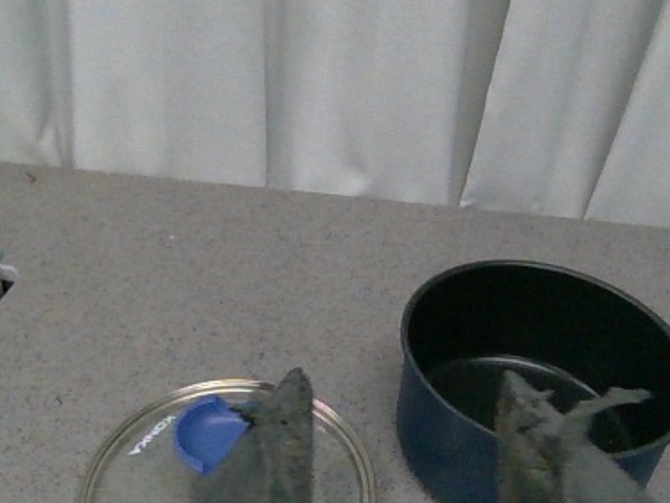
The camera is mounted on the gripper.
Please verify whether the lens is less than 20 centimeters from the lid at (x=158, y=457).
No
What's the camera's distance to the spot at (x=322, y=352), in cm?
53.1 centimeters from the camera.
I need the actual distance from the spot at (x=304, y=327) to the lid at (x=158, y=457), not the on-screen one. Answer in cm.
Approximately 16.0 centimeters.
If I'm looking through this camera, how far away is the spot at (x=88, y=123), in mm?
Looks like 723 millimeters.
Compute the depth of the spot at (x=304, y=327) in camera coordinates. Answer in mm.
Roughly 554 millimeters.
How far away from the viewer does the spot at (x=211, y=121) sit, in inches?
Depth: 27.7 inches.
